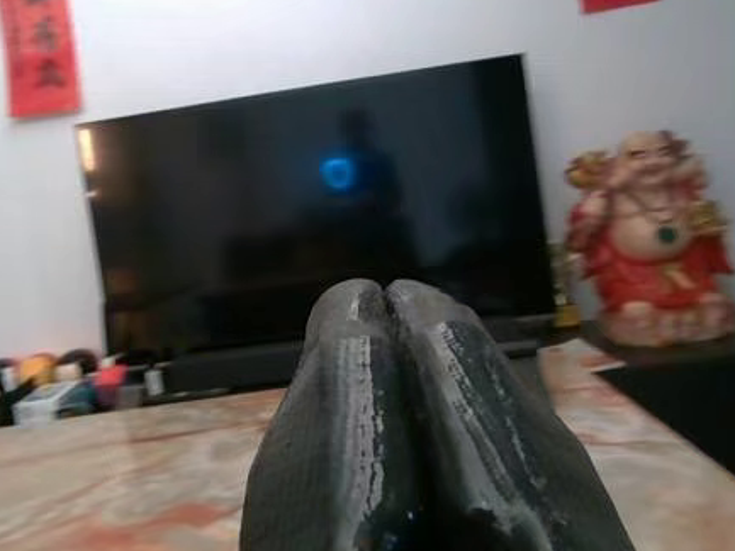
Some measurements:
> quick q: the surface at (398, 377) under 30mm from the cam?
Nope.
> Is the surface at (280, 431) less than 40mm from the camera?
Nope.
> Between the surface at (666, 548) and the surface at (50, 460), how much farther out is the latter? Answer in mm. Digits only.
334
> need distance the surface at (95, 422) to the surface at (666, 548)
Answer in mm. Digits only.
709
> What's the distance from my viewpoint to the surface at (654, 516)? Answer in mm. Digits only.
487
> Please tell me the depth of the surface at (423, 363) as seen from the camera. Answer in mm. Digits only.
76
> What's the spatial distance between the surface at (423, 363) and the surface at (654, 516)? Answer in mm. Digits only.
476
